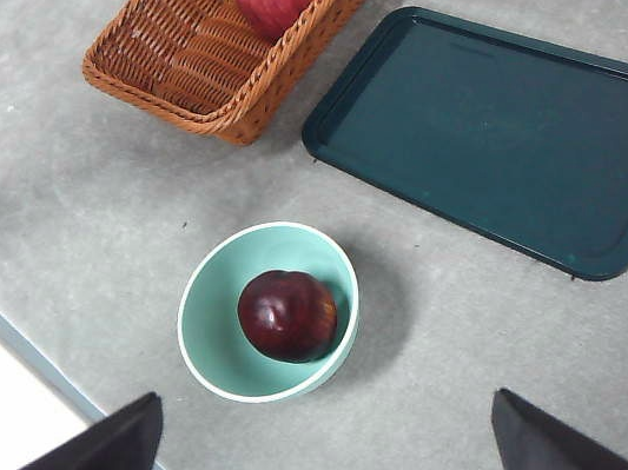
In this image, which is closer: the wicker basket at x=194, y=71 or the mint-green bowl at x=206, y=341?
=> the mint-green bowl
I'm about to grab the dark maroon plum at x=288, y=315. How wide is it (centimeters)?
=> Maybe 6 cm.
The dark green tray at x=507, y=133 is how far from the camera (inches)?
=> 15 in or so.
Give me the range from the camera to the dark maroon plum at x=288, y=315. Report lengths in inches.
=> Its depth is about 13 in.
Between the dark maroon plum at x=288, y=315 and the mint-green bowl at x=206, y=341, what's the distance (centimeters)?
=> 6 cm or so.
